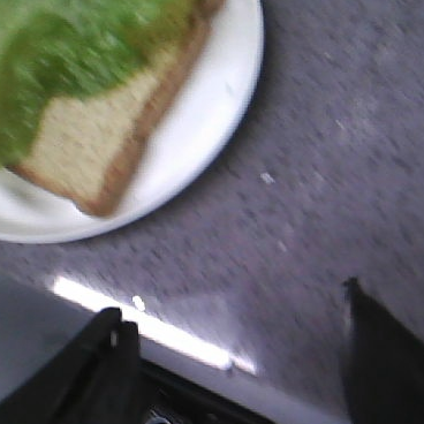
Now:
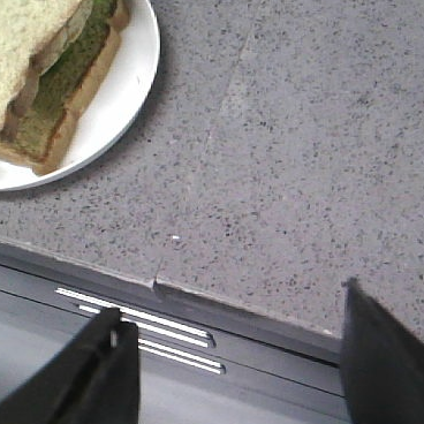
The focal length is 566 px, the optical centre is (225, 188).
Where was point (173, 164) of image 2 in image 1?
[265, 211]
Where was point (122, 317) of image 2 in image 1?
on the gripper
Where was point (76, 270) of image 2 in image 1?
hidden
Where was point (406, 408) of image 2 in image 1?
on the gripper
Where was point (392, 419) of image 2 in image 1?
on the gripper
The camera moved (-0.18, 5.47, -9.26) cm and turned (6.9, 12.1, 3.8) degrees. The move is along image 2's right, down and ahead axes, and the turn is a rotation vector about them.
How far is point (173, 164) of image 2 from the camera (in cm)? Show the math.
Same point in image 1: (265, 211)
Lens distortion: small
Without the rotation = (265, 211) rotated by (-6.9, -12.1, -3.8) degrees = (148, 282)
Parallax in y = 282 − 164 = 118 px
Pixels from centre = 282 − 188 = 94 px
Depth = (focal length × move down − pixels from centre × move ahead) / parallax = (566 × 5.47 − 94 × (-9.26)) / 118 = (3096.02 − (-870.44)) / 118 = 3966.46 / 118 = 33.6 cm
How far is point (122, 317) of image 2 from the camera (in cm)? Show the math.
Same point in image 1: it moves with the camera, so can't triangulate
Depth by eye ≈ 10.5 cm
